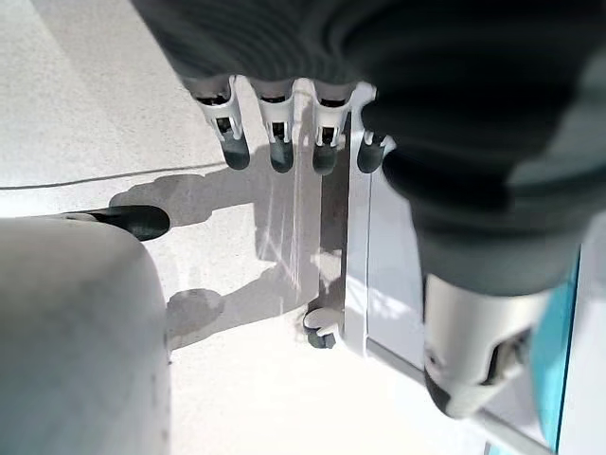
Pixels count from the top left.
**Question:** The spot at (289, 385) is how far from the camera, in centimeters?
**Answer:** 78 cm

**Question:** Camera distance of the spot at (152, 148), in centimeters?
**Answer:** 60 cm

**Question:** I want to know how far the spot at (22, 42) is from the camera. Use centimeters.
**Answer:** 50 cm

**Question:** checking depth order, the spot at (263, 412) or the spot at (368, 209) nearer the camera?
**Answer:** The spot at (368, 209)

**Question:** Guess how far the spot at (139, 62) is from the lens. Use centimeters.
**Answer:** 57 cm

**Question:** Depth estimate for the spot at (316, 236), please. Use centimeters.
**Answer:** 76 cm

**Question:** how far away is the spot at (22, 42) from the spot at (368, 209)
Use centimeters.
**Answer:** 67 cm

